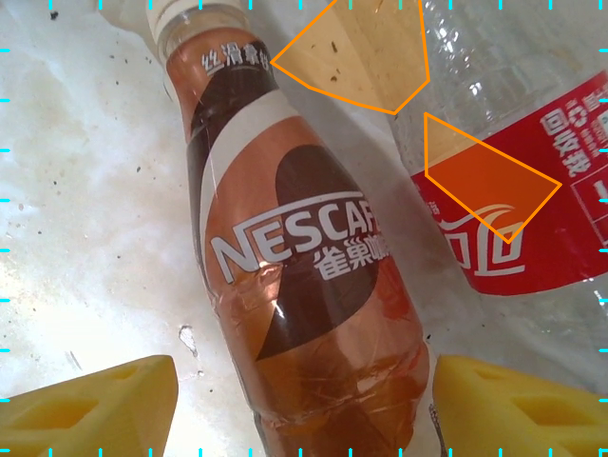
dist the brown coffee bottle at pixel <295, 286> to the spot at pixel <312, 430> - 3.4 cm
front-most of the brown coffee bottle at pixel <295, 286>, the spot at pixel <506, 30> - the brown coffee bottle at pixel <295, 286>
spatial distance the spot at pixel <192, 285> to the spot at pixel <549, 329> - 12.9 cm
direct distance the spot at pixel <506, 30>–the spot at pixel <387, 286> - 13.5 cm
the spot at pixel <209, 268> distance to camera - 10.0 cm
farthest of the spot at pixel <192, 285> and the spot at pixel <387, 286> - the spot at pixel <192, 285>
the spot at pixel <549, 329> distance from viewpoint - 12.7 cm
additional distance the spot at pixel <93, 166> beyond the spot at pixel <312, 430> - 5.4 cm
